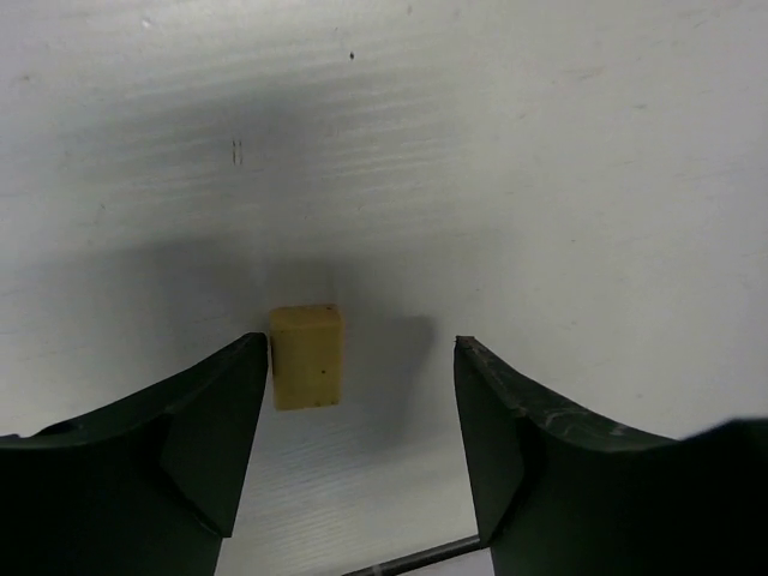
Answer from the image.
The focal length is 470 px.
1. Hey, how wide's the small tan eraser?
approximately 2.2 centimeters
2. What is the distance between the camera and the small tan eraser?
approximately 14.7 centimeters
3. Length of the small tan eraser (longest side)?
approximately 3.4 centimeters
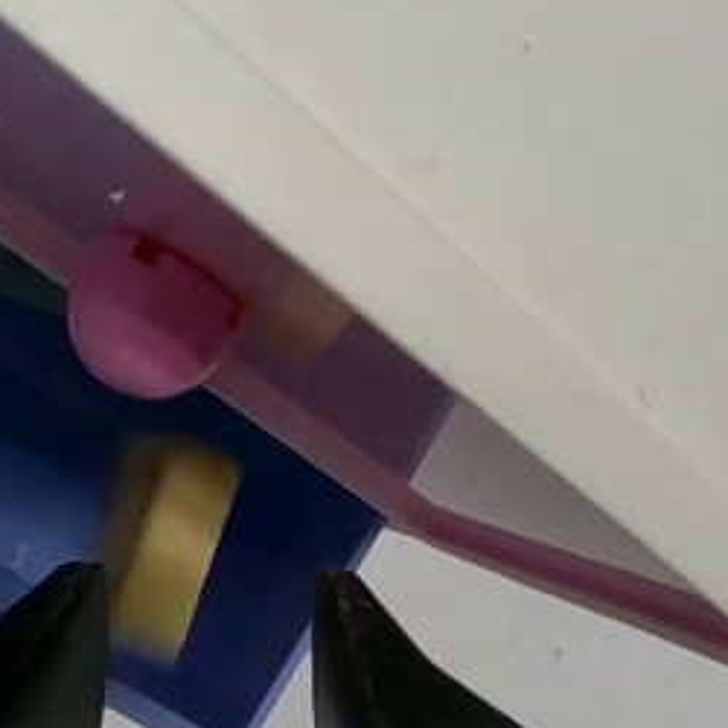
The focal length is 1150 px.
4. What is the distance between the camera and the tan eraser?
approximately 15.2 centimeters
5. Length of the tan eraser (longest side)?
approximately 3.0 centimeters
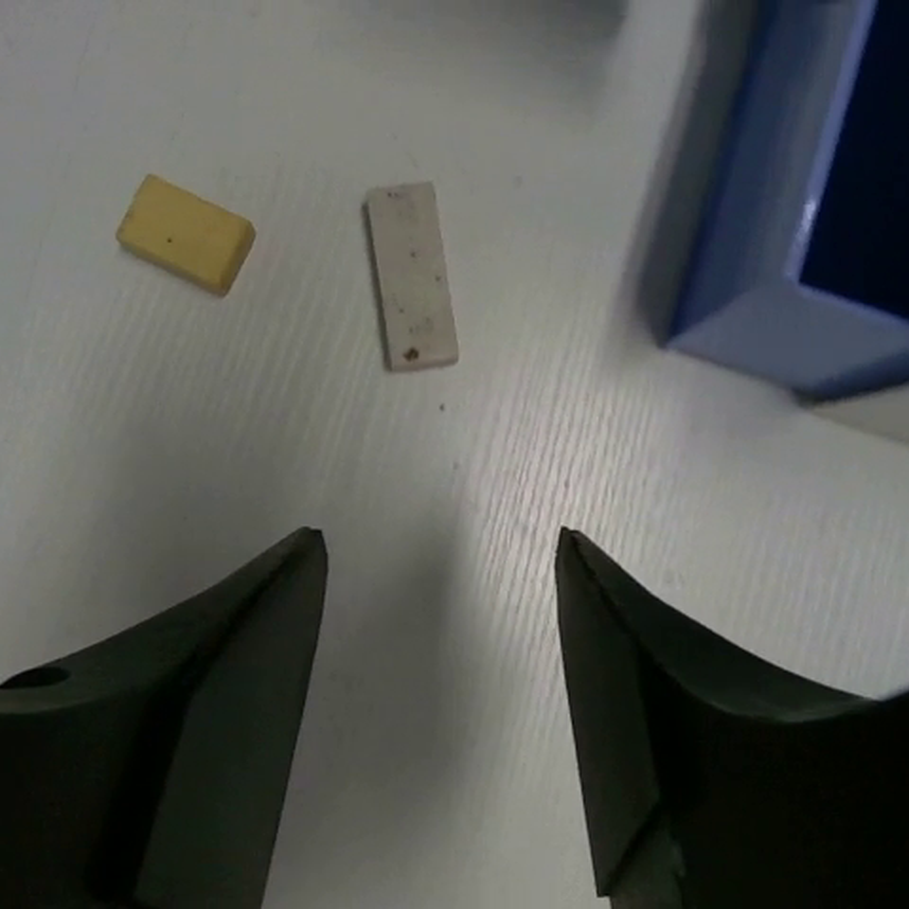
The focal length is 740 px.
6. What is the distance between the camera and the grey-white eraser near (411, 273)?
approximately 22.1 centimeters
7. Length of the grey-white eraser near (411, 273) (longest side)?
approximately 5.6 centimeters
